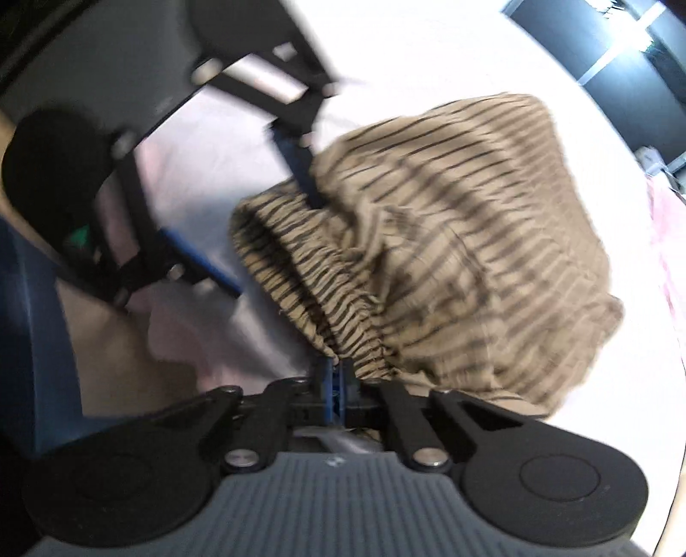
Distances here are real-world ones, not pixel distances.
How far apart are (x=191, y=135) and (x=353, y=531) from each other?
0.22m

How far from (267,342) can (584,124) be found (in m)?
0.95

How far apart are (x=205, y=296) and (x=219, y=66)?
0.11 meters

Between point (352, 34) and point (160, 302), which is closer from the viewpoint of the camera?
point (160, 302)

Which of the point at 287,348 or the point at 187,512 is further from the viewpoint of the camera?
the point at 287,348

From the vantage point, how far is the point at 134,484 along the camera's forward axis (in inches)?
1.65

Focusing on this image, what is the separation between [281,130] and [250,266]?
0.219 feet

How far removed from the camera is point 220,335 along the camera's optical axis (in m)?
0.15

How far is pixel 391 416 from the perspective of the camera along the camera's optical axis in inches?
2.94

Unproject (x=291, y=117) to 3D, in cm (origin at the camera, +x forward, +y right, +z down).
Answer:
(12.3, -1.9, -7.4)

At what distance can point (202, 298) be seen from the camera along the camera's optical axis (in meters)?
0.15

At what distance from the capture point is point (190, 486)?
0.147 feet

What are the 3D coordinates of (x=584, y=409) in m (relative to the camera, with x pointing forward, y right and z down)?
(0.213, 0.224, 0.109)

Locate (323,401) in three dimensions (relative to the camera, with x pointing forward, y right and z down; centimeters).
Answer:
(9.1, -0.4, 3.3)

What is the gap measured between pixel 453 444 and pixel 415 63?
0.39m

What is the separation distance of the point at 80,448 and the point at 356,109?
10.47 inches

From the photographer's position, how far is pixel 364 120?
0.748ft

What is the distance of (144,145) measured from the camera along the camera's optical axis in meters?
0.17

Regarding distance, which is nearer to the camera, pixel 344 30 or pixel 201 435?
pixel 201 435

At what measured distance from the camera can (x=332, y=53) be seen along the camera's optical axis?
0.830 ft

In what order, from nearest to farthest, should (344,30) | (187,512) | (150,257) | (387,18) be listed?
(187,512) → (150,257) → (344,30) → (387,18)

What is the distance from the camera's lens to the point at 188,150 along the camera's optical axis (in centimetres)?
17.3

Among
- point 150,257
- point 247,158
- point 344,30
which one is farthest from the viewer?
point 344,30
